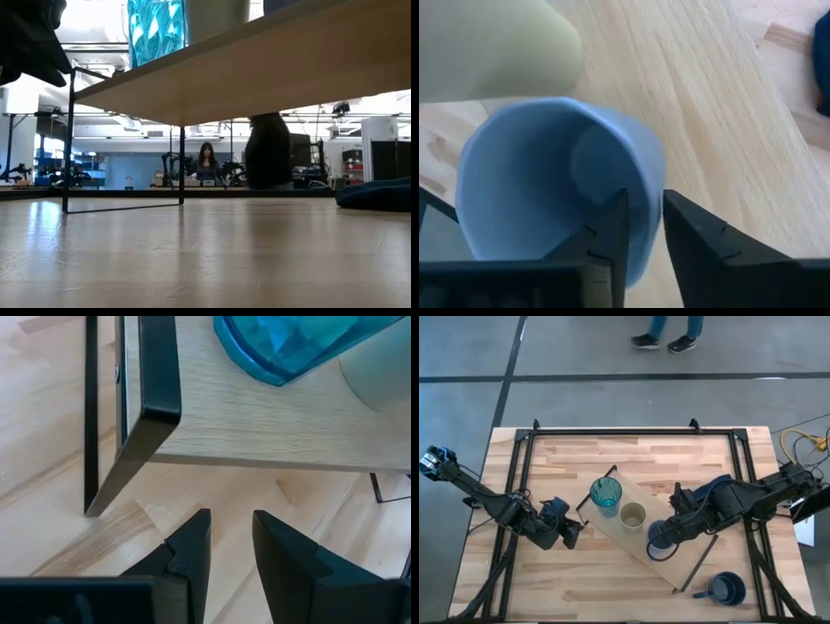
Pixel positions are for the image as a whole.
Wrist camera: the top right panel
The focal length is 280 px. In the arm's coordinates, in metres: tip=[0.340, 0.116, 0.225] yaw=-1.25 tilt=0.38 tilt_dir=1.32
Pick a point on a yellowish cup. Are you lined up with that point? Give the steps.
Yellowish cup: at (473, 43)
Where the gripper would land: (681, 161)
Gap right in the picture ≈ -0.063 m
Gap up in the picture ≈ 0.059 m
Picture right, in the arm's axes = (cos(yaw), sin(yaw)) = (cos(-1.25), sin(-1.25)) = (0.315, -0.949)
Picture up, in the arm's axes = (-sin(yaw), cos(yaw)) = (0.949, 0.315)
Move = gap right · picture right + gap up · picture up = -0.063 · (0.315, -0.949) + 0.059 · (0.949, 0.315) = (0.036, 0.078) m
New position = tip + move = (0.340, 0.116) + (0.036, 0.078) = (0.376, 0.194) m
Length of the move = √(0.036² + 0.078²) = 0.086 m
Lined up (within 0.02 m)? 0.086 ≥ 0.02, so no
